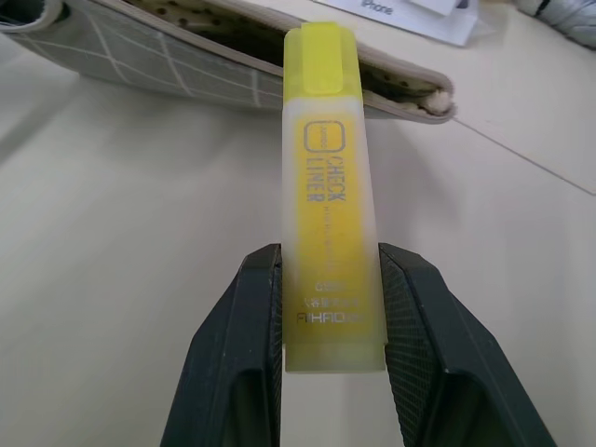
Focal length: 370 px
[request] Say whether the point at 84,218 is located less than 3 inches from the camera that shot this.
[reply] Nope.
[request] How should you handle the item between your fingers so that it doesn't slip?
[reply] Keep a steady, gentle grip on both of its sides and move it slowly.
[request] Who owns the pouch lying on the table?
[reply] I can't tell from the photo.
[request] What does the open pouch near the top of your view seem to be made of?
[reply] Fabric
